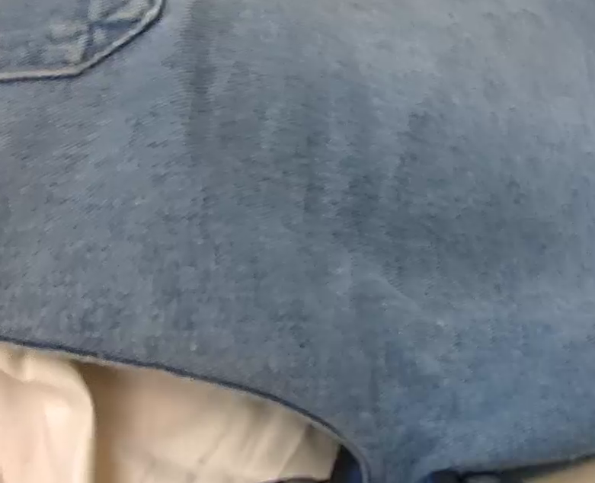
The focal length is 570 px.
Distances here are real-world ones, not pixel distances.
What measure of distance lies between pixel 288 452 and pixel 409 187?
0.080 meters

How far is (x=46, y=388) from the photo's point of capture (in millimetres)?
138

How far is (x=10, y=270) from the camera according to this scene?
13.5 cm

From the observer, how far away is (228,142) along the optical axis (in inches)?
6.05

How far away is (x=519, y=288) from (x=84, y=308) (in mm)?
119

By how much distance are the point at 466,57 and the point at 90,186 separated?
124 mm

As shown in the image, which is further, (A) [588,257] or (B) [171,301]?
(A) [588,257]

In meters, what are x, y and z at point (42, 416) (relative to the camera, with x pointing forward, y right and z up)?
(0.138, -0.071, -0.044)

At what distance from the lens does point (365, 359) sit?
0.454 feet

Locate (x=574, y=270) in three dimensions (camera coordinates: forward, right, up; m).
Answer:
(0.158, 0.084, -0.007)

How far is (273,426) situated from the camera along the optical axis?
0.141 m

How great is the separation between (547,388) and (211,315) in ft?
0.303

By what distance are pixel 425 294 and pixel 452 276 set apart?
0.40 inches

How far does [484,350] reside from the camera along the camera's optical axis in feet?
0.474

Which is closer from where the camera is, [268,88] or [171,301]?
[171,301]

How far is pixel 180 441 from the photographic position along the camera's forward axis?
0.139 metres

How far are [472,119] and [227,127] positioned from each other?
74 millimetres

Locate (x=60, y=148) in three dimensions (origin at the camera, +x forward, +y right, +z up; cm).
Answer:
(14.7, -6.7, 2.7)

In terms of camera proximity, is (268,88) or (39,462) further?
(268,88)

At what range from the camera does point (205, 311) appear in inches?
5.41

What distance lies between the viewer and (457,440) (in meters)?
0.131
